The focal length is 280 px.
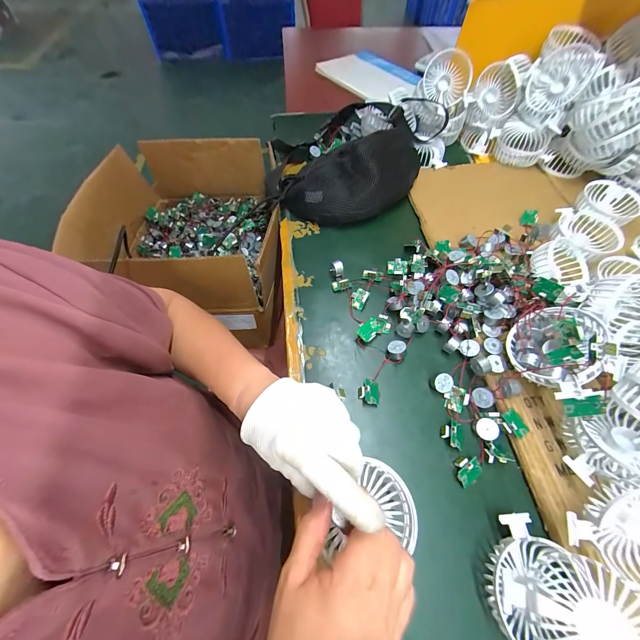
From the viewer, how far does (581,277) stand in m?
0.412

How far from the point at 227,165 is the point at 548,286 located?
0.660m

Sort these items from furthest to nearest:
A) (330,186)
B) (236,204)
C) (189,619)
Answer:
(236,204)
(330,186)
(189,619)

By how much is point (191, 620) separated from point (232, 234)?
572 mm

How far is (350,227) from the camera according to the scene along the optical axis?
1.649ft

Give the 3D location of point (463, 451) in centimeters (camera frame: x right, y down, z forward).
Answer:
(16.3, 14.9, 31.9)

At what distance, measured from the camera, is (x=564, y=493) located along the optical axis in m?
0.293

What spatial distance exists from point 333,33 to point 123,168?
2.878ft

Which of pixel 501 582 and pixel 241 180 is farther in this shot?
pixel 241 180

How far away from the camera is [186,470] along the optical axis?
0.723ft

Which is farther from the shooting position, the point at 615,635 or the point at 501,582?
the point at 501,582

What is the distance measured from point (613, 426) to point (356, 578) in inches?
12.54

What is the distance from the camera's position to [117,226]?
0.674 m

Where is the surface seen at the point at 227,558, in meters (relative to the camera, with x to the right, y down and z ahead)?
(-0.078, 0.200, 0.236)

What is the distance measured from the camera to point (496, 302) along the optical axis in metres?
0.367

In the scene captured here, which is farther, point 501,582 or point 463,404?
point 463,404

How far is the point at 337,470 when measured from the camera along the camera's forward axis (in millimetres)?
190

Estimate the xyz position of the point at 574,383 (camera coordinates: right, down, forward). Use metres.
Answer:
(0.261, 0.066, 0.289)

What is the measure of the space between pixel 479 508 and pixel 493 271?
28.1 centimetres

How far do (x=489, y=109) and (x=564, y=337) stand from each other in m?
0.538

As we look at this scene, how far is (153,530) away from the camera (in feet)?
0.619

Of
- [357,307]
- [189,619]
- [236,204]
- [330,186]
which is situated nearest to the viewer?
[189,619]

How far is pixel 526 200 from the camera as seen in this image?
19.70 inches
